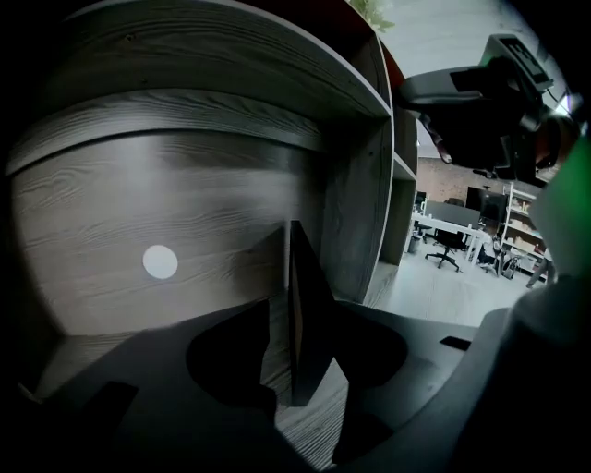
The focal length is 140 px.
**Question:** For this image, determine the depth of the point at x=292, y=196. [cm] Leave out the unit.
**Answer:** 24.9

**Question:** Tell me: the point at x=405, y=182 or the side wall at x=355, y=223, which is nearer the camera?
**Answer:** side wall at x=355, y=223

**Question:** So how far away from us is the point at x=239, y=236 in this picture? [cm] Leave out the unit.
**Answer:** 20.8

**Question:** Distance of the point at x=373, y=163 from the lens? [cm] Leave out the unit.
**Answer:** 21.5

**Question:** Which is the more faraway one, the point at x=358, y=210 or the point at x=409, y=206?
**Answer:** point at x=409, y=206

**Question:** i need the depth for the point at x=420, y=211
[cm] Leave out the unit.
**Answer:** 197.8

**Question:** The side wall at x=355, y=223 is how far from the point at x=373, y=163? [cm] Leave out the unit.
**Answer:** 11.9

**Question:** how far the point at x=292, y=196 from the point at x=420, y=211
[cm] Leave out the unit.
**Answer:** 283.6

